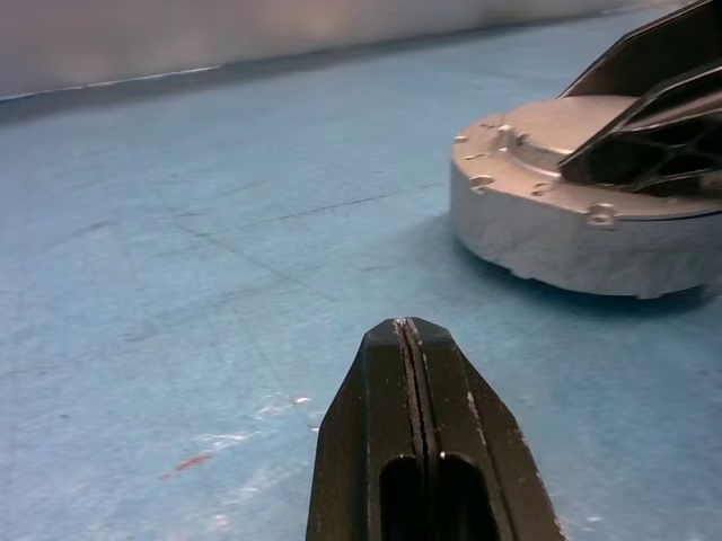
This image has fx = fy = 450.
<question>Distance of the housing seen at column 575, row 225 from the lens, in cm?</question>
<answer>11.8 centimeters</answer>
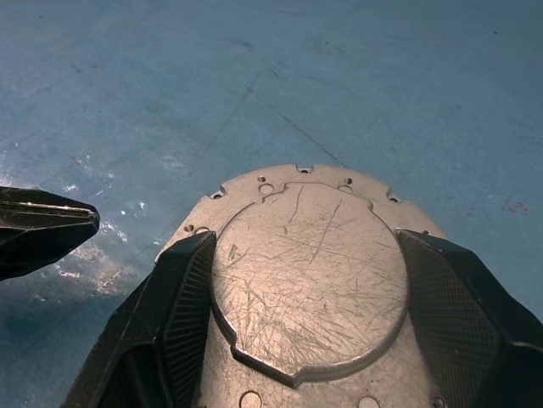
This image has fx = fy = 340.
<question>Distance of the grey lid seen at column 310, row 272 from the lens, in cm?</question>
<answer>9.4 centimeters</answer>
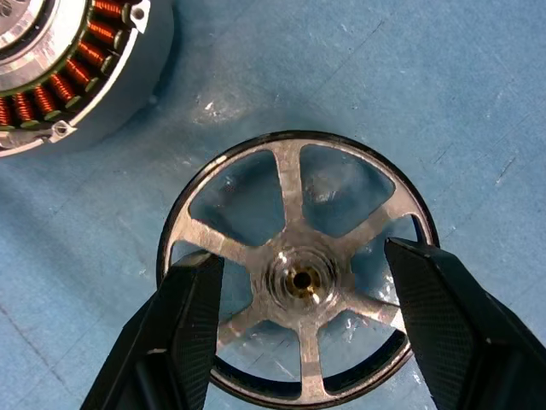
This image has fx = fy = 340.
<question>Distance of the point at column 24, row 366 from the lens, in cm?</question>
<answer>12.8 centimeters</answer>
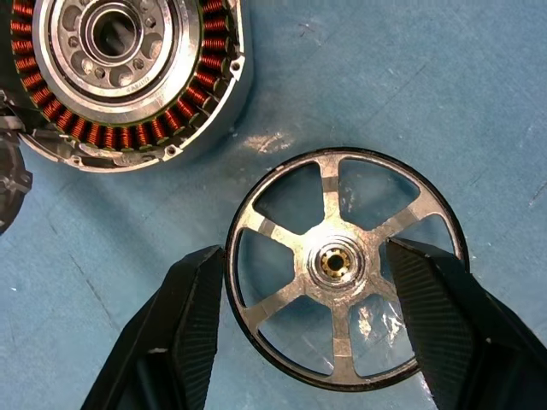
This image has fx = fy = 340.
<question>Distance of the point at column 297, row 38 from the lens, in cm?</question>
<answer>12.7 centimeters</answer>
